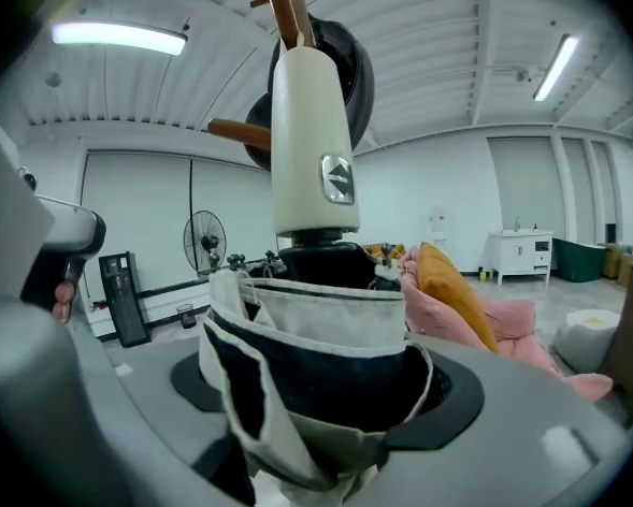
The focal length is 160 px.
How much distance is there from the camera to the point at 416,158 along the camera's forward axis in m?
2.367

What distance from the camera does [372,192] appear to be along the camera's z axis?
3.027m

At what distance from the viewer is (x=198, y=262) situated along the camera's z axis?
2.102m

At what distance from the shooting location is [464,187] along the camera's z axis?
6.389ft

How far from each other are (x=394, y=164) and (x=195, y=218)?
10.990ft

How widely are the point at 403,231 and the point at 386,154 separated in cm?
156.6

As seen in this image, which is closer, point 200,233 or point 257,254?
point 200,233

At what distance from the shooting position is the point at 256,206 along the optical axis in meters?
3.058

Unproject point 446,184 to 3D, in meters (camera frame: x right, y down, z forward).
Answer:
(2.183, -1.172, 2.131)

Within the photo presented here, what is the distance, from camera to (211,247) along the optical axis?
1.793m

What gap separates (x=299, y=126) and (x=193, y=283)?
2838 mm

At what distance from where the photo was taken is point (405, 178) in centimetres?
256.9

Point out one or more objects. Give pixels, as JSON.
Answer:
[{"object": "bunched black-and-white canopy", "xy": [312, 343]}, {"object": "handle", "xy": [260, 387]}]

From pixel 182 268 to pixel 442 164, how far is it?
4513 mm

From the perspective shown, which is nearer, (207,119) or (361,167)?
(207,119)

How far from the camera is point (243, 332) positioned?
0.065 m

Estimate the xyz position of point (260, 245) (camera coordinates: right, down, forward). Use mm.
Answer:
(-1117, -160, 3144)

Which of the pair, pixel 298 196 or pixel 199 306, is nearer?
pixel 298 196
